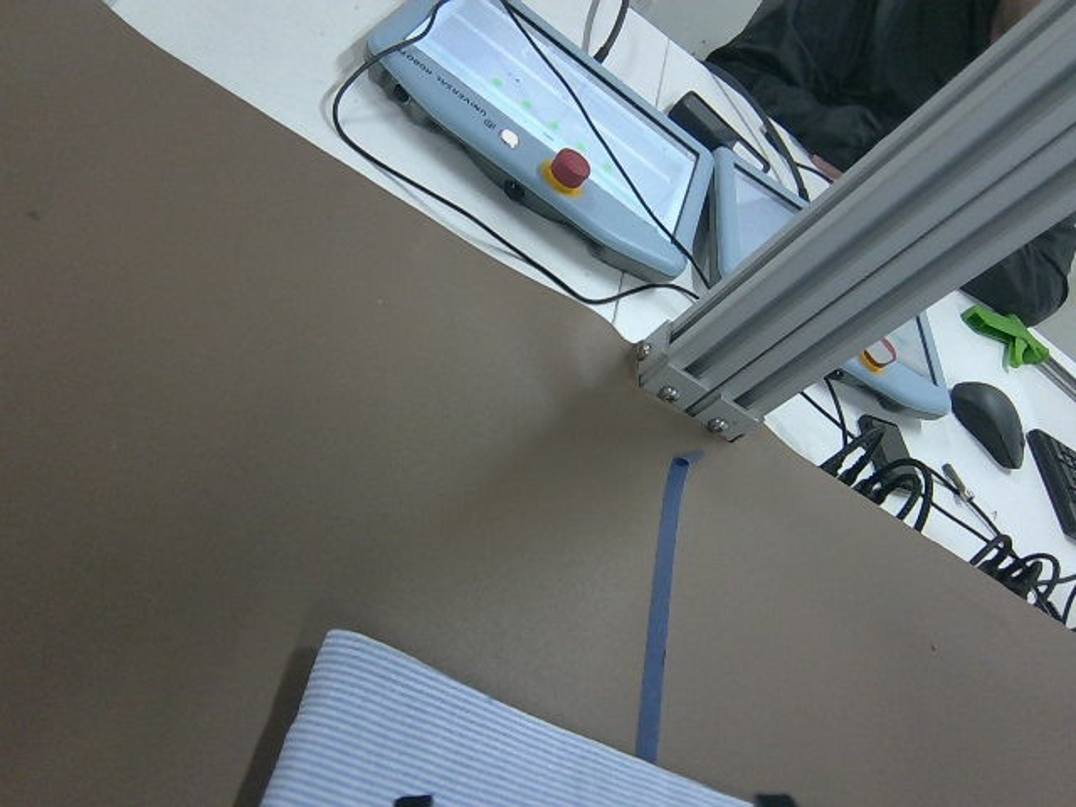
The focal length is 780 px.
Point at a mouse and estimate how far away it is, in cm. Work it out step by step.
Position in the image: (984, 411)
Opposite edges: (959, 384), (1023, 451)
Apparent span = sqrt((1023 - 959)^2 + (451 - 384)^2) = 93 px
Real span: about 9.9 cm
Depth = focal length * real span / apparent span = 780 * 9.9 / 93 = 83.0 cm
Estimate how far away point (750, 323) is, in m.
0.356
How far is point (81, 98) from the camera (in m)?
0.302
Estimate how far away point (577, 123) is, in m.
0.668
